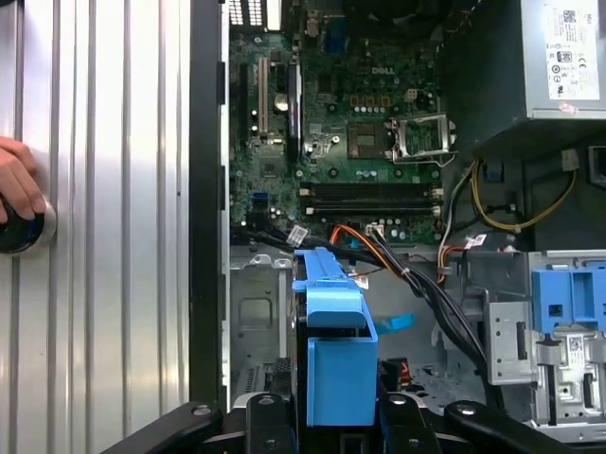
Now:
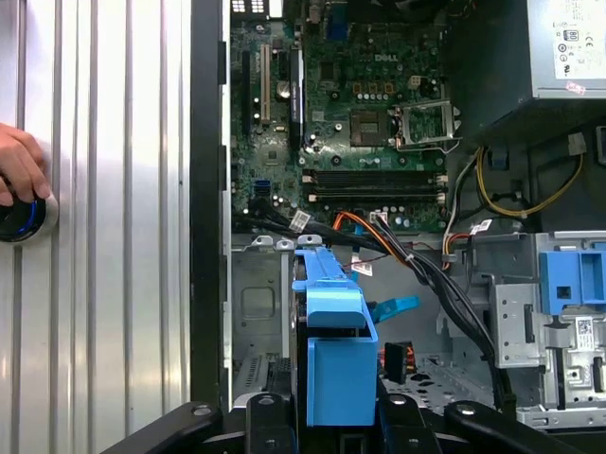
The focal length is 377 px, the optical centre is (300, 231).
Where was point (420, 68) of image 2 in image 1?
[417, 81]
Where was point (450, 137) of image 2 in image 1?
[445, 151]
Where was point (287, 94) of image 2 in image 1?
[285, 106]
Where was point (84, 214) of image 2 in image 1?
[82, 225]
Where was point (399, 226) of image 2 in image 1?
[395, 238]
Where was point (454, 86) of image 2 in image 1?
[450, 100]
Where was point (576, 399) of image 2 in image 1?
[566, 415]
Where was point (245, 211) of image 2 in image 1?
[243, 223]
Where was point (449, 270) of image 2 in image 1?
[444, 284]
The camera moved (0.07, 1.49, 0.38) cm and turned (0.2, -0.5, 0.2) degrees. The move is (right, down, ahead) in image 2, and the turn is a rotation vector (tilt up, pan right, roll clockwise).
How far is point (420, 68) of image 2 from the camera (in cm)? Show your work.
Match in image 1: (417, 81)
Lens distortion: small
With the camera's turn undone = (417, 81) rotated by (-0.2, 0.5, -0.2) degrees = (420, 82)
Parallax in y = 82 - 68 = 14 px
Pixels from centre = 82 - 231 = -149 px
Depth = (focal length · move down - pixels from centre · move ahead) / parallax = (377 · 1.49 - (-149) · 0.38) / 14 = (561.73 - (-56.62)) / 14 = 618.35 / 14 = 44.2 cm
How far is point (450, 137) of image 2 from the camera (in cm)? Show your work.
Match in image 1: (445, 151)
Lens distortion: small
With the camera's turn undone = (445, 151) rotated by (-0.2, 0.5, -0.2) degrees = (448, 152)
Parallax in y = 152 - 137 = 15 px
Pixels from centre = 152 - 231 = -79 px
Depth = (focal length · move down - pixels from centre · move ahead) / parallax = (377 · 1.49 - (-79) · 0.38) / 15 = (561.73 - (-30.02)) / 15 = 591.75 / 15 = 39.5 cm
